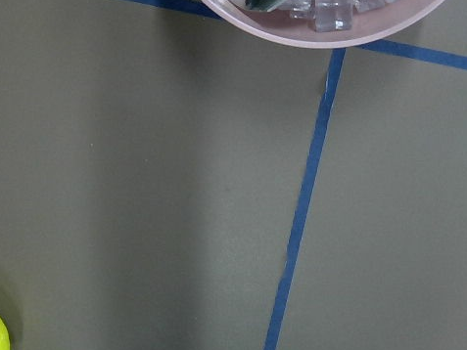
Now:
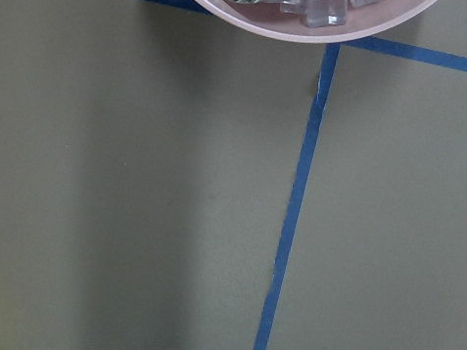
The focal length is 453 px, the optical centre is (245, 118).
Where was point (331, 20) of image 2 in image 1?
[338, 24]
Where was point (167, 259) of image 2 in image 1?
[187, 248]
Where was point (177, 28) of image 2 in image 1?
[193, 33]
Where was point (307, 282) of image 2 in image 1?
[318, 268]
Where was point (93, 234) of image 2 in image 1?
[117, 226]
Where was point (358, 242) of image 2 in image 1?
[365, 231]
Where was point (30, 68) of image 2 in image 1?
[57, 72]
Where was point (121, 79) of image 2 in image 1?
[142, 81]
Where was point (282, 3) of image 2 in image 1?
[292, 10]
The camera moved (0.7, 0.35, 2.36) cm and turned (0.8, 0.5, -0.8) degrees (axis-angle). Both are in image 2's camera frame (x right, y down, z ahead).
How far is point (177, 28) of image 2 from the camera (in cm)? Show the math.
Match in image 1: (193, 33)
Lens distortion: small
With the camera's turn undone = (193, 33) rotated by (-0.8, -0.5, 0.8) degrees = (190, 39)
Shift in x = 190 - 177 = 13 px
Pixels from centre = 190 - 245 = -55 px
Depth = (focal length × move right - pixels from centre × move ahead) / shift = (453 × 0.7 - (-55) × 2.36) / 13 = (317.1 - (-129.8)) / 13 = 446.9 / 13 = 34.4 cm
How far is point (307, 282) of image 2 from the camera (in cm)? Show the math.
Match in image 1: (318, 268)
Lens distortion: small
With the camera's turn undone = (318, 268) rotated by (-0.8, -0.5, 0.8) degrees = (312, 276)
Shift in y = 276 - 282 = -6 px, too small to triangulate
Depth ≈ 35.3 cm
